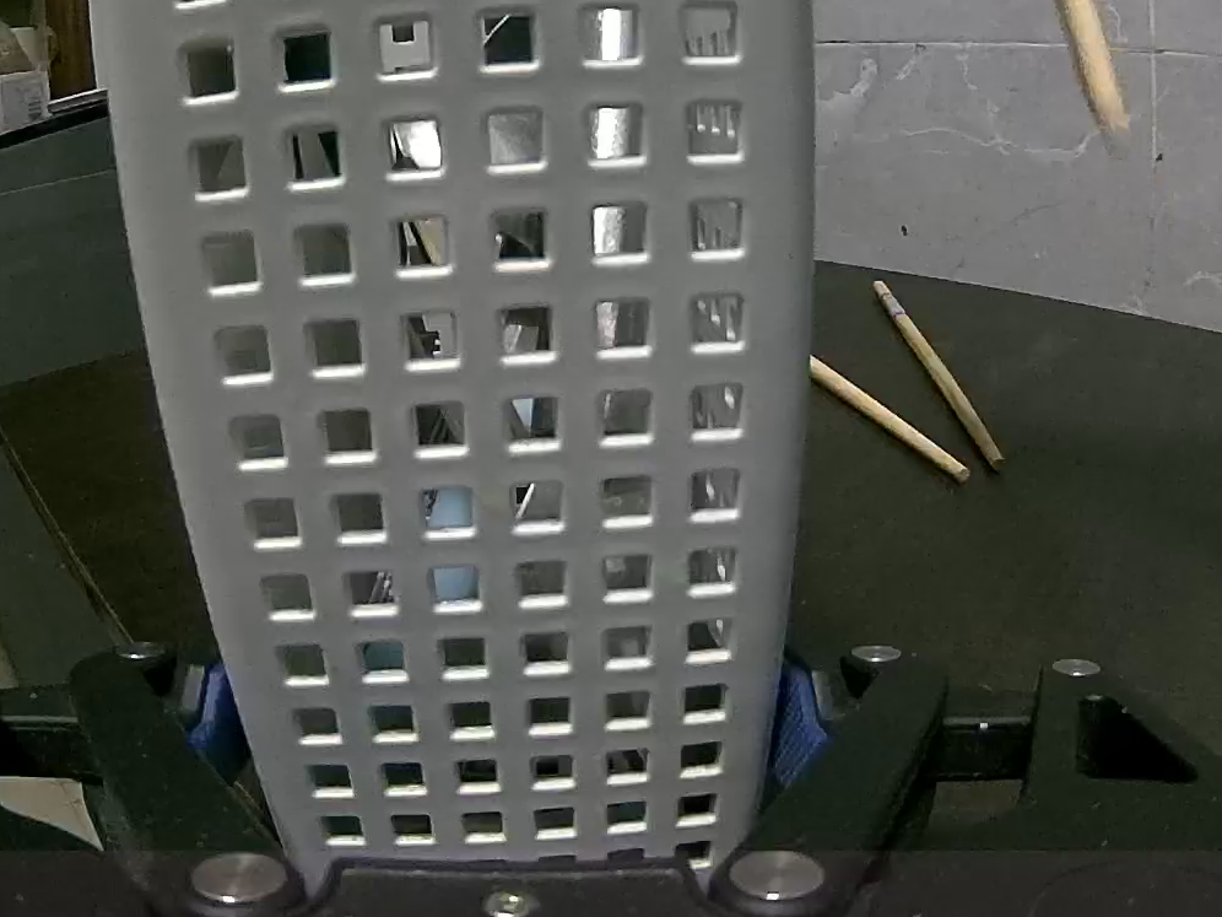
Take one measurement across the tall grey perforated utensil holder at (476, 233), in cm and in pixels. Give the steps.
True span ≈ 6.6 cm
Edges: (131, 264), (810, 245)
Span in the image = √((810 - 131)² + (264 - 245)²) = 679 px
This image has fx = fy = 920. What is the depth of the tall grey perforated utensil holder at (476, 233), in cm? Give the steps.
Depth = focal length × true span / span in the image = 920 × 6.6 / 679 = 8.9 cm
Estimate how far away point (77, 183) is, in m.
0.97
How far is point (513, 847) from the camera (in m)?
0.11
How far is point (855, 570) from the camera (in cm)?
21.9
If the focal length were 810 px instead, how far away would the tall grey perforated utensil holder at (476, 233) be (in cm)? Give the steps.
Depth = focal length × true span / span in the image = 810 × 6.6 / 679 = 7.9 cm
